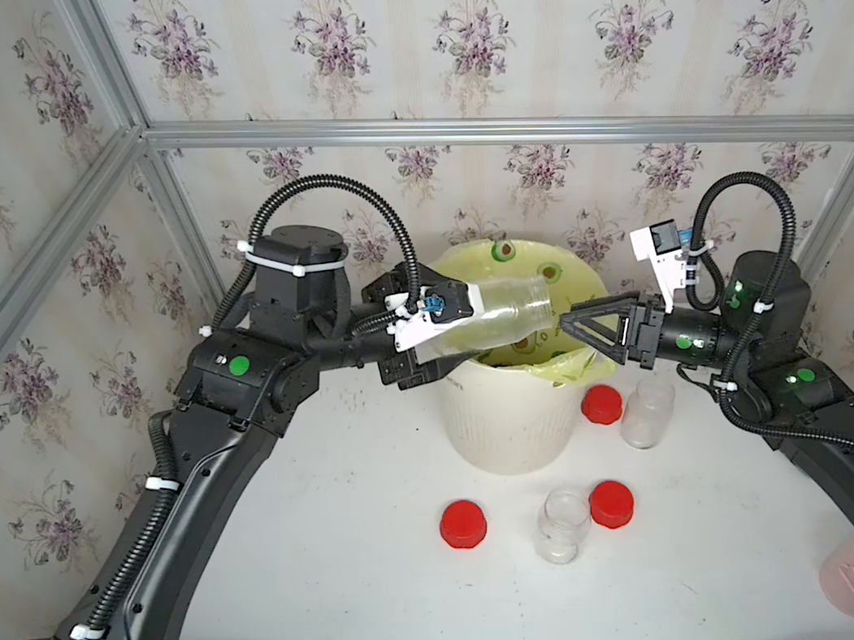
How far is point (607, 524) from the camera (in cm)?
92.0
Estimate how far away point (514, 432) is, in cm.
86.3
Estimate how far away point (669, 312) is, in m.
0.60
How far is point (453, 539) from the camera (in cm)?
90.0
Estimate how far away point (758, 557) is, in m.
0.90
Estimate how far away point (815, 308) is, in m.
1.21
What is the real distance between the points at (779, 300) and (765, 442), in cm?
13.8
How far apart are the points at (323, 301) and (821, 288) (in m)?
1.08
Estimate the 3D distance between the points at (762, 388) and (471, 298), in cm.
27.9
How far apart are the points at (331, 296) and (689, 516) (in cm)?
69.3
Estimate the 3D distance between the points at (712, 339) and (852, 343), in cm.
66.5
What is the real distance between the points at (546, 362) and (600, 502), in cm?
30.2
